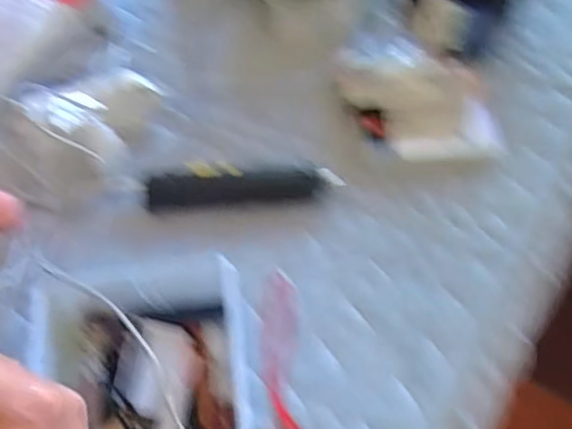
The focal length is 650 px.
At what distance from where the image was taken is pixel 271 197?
0.59 metres

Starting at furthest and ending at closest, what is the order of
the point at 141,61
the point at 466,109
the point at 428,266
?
the point at 141,61 → the point at 466,109 → the point at 428,266

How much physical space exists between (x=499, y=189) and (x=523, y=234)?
49 millimetres

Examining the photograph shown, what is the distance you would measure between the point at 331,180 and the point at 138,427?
26.9 centimetres

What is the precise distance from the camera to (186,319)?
0.51 m

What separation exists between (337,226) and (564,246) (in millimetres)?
194

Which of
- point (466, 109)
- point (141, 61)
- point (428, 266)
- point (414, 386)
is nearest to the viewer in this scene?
point (414, 386)

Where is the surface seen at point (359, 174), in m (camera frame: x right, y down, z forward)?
(0.069, -0.038, 0.608)

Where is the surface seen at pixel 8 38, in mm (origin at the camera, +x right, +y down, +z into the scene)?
(-278, -176, 643)

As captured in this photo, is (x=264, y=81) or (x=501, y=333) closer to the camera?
(x=501, y=333)

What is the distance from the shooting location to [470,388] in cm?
48.8

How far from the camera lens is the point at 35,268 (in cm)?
53.9

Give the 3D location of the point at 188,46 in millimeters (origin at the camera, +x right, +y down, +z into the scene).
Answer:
(-109, -188, 724)

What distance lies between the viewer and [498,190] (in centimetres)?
58.1

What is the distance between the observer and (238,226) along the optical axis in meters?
0.57

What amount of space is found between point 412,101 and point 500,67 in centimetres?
15.1

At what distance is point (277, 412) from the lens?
47.8cm

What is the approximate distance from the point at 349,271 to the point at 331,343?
69 mm

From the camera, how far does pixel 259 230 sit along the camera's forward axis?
0.57 meters

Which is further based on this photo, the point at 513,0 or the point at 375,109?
the point at 513,0

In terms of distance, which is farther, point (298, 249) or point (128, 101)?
point (128, 101)

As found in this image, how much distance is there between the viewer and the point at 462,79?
0.62m

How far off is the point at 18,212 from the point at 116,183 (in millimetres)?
88
